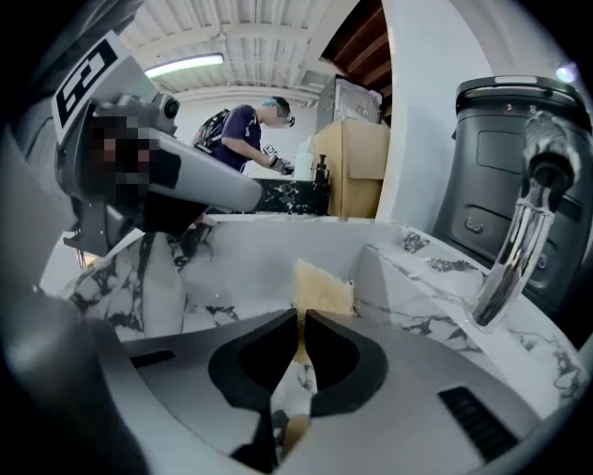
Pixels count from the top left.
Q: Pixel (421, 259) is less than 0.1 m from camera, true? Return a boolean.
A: false
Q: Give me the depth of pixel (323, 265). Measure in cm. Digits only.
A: 24.1
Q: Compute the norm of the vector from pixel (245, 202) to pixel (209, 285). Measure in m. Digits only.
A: 0.199
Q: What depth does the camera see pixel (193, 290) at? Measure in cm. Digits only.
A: 20.7
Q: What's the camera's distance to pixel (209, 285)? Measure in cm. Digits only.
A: 21.1
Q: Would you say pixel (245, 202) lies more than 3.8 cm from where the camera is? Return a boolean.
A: true
